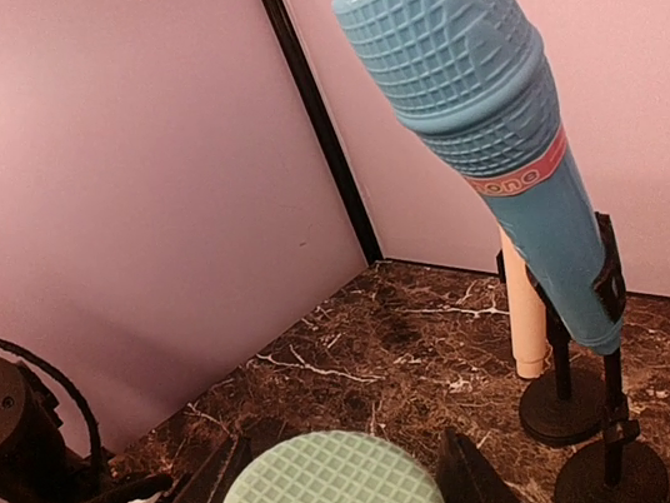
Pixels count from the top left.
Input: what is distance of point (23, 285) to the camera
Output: Roughly 57.6 cm.
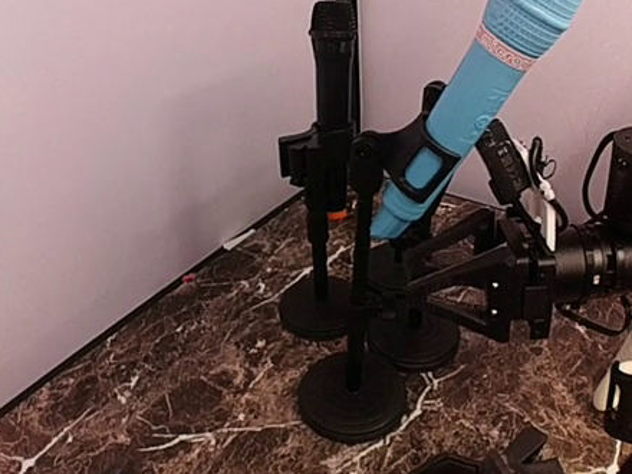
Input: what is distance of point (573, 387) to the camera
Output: Roughly 48.6 cm.
